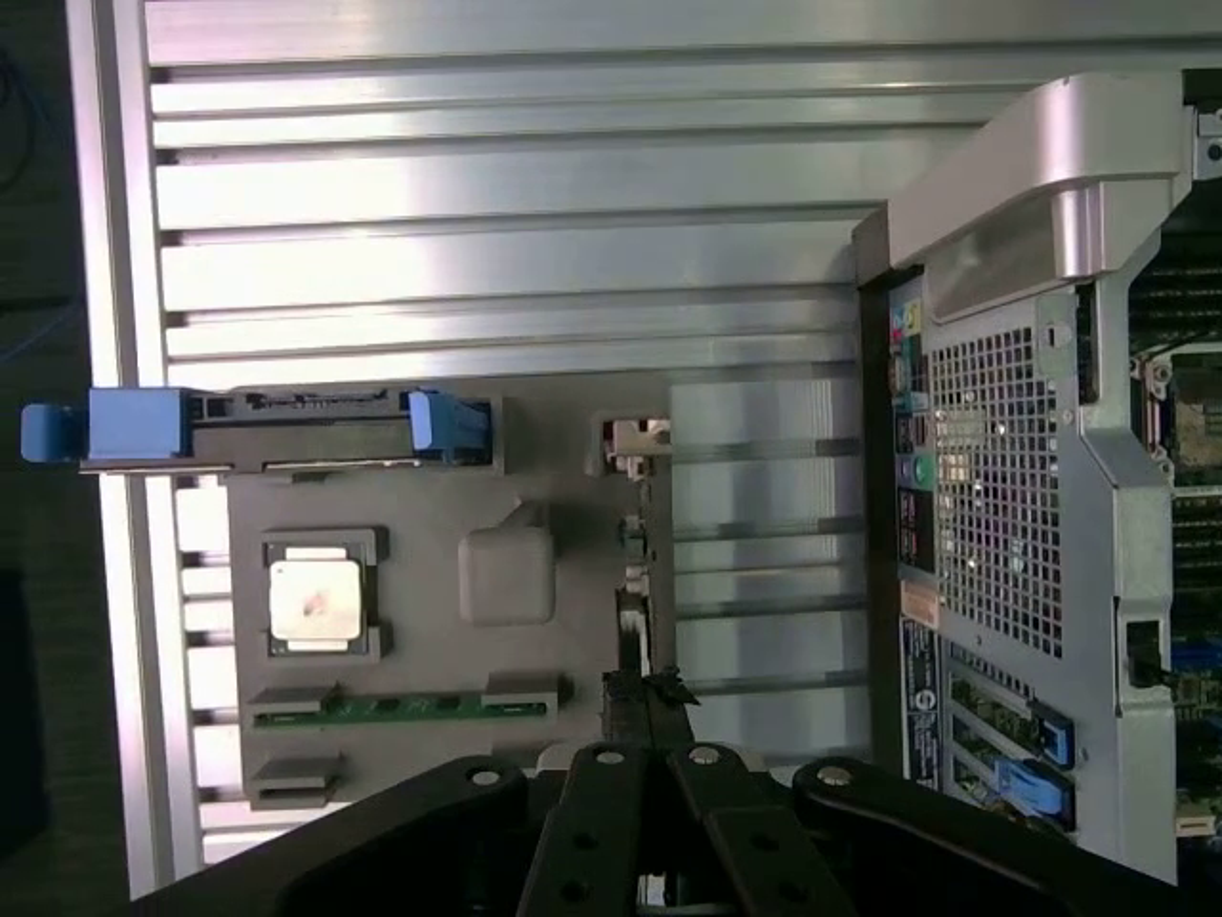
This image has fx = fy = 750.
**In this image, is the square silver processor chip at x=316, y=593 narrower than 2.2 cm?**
no

